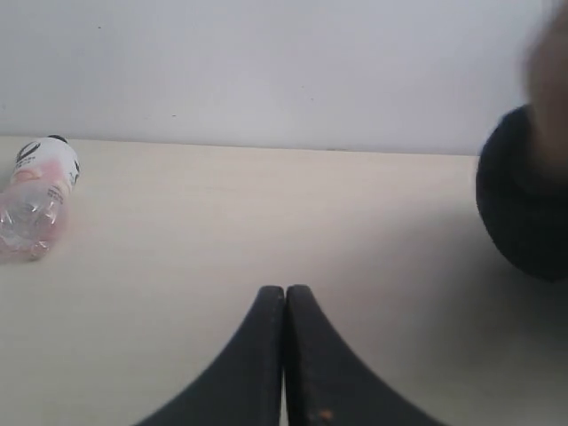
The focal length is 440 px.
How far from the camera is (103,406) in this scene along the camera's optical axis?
0.293m

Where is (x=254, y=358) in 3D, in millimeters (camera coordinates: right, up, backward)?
(-5, -30, -80)

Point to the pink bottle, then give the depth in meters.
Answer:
(35, 200), 0.409 meters

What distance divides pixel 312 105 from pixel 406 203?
205mm

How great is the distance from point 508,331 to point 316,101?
15.49 inches

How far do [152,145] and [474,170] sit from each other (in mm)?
474

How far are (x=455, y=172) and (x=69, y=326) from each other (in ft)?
1.729

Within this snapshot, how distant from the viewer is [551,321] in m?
0.391

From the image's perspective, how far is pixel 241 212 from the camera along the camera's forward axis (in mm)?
503

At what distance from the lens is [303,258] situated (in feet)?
1.446

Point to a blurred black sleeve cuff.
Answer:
[524,196]

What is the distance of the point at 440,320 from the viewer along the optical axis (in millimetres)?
382

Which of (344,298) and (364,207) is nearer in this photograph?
(344,298)

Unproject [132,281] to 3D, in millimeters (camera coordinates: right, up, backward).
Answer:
(-135, -77, -394)

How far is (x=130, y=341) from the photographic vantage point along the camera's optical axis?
0.340 meters

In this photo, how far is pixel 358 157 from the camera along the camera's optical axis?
2.156ft

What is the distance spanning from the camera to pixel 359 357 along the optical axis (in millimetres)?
342

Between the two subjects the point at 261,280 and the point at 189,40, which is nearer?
the point at 261,280
